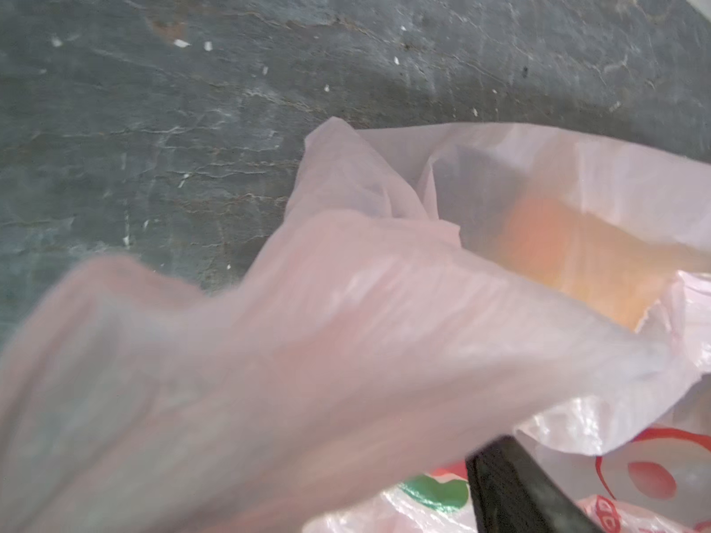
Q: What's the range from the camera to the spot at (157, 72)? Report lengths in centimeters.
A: Its depth is about 18 cm.
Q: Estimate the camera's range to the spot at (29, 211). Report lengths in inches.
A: That's 6 in.
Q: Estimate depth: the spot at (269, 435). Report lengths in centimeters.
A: Somewhere near 8 cm.
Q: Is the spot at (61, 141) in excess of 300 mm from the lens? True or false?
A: false
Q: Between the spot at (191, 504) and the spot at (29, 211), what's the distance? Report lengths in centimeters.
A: My estimate is 18 cm.
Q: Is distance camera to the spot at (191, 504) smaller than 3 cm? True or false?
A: false
